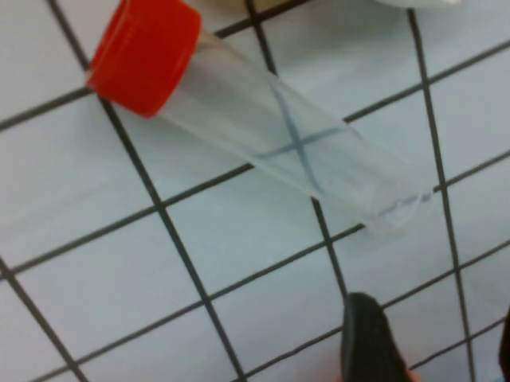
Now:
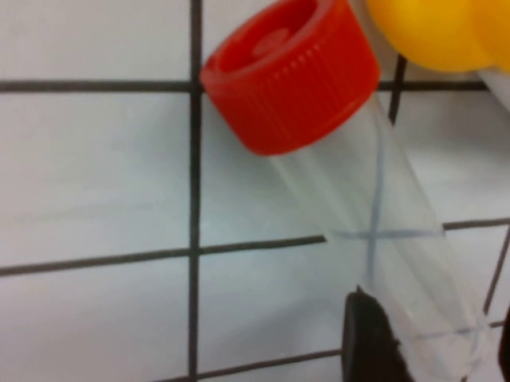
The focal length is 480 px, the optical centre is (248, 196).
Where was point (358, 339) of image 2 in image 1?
on the gripper
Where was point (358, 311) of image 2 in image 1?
on the gripper
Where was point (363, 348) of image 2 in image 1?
on the gripper
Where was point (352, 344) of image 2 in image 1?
on the gripper
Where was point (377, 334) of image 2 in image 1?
on the gripper
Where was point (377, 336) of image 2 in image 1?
on the gripper
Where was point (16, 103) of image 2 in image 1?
out of view
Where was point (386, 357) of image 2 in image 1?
on the gripper
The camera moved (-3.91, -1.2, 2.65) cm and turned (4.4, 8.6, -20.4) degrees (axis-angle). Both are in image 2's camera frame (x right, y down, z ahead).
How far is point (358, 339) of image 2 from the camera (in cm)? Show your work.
In image 1: it moves with the camera, so can't triangulate
Depth by eye ~ 9.1 cm
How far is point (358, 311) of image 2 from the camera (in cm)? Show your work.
In image 1: it moves with the camera, so can't triangulate
Depth by eye ~ 10.2 cm
